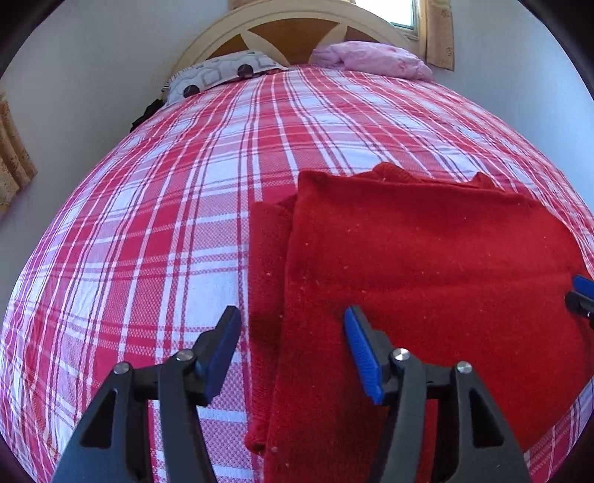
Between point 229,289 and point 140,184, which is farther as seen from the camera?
point 140,184

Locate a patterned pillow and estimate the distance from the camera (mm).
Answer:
(223, 72), 775 mm

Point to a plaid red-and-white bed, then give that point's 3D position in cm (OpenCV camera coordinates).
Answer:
(156,208), at (-15.9, -5.3, 23.3)

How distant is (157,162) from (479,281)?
455mm

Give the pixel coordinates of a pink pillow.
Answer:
(375, 59)

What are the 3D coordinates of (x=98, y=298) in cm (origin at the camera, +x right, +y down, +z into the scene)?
(-19.6, 4.5, 16.7)

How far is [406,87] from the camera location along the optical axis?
22.59 inches

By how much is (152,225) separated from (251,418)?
0.21m

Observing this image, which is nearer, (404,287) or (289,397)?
(289,397)

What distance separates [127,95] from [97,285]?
1.83 m

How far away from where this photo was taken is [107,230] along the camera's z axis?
0.744 ft

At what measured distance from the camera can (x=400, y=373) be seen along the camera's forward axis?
6.6 cm

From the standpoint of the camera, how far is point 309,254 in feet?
0.46

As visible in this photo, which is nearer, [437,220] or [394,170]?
[437,220]

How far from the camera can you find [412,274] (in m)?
0.13

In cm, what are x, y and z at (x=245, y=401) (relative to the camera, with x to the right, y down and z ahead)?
(-2.6, 8.6, 11.0)

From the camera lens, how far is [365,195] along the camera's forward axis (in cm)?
17.6

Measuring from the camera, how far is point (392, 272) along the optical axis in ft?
0.44

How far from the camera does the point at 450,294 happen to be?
11.9cm

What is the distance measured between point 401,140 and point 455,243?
21.2 centimetres
